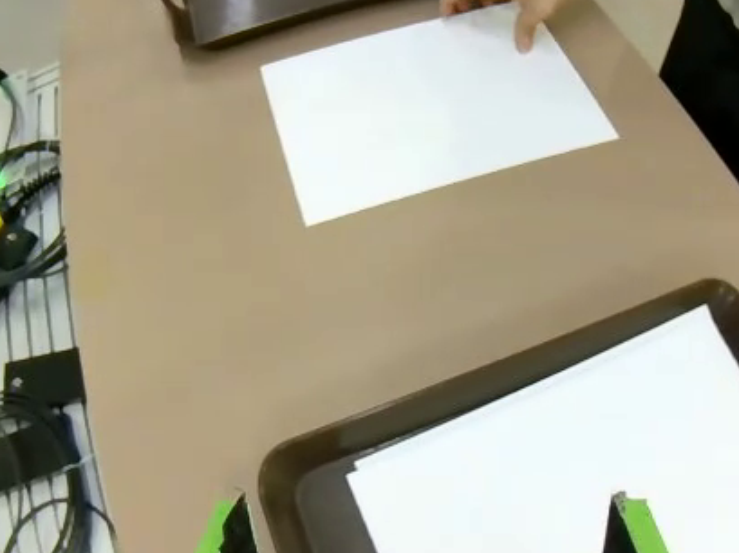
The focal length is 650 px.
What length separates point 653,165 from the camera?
0.550m

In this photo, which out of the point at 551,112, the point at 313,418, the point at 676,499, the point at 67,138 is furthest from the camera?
the point at 67,138

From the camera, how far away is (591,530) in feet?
1.331

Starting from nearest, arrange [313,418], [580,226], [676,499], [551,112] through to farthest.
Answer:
[676,499], [313,418], [580,226], [551,112]

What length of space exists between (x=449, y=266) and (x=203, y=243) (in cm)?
21.3

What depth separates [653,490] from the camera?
0.413 m

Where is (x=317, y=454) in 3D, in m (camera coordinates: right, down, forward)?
(-0.038, 0.123, 0.443)

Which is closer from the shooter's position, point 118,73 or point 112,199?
point 112,199

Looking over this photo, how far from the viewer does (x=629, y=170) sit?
0.550 m

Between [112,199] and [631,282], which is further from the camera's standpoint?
[112,199]

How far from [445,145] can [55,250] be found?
0.477m

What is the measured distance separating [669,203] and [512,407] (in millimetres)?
240

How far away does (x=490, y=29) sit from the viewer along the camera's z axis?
25.54 inches

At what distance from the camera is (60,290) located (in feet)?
2.365

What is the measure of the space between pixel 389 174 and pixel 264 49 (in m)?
0.222

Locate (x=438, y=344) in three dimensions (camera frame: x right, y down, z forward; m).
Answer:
(0.052, 0.051, 0.491)

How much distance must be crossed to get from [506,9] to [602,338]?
39.7cm

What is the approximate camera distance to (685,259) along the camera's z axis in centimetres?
50.2

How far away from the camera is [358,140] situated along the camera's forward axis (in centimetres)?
59.2

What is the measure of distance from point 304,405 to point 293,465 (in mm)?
53

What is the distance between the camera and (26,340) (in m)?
0.700

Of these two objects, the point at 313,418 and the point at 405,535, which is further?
the point at 313,418

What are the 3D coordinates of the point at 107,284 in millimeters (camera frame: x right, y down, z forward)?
(-233, 5, 549)
